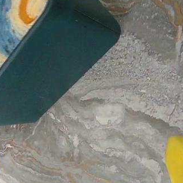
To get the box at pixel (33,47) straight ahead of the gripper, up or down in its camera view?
up
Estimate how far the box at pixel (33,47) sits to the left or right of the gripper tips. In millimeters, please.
25 millimeters left
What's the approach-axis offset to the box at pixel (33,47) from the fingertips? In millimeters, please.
42 millimeters
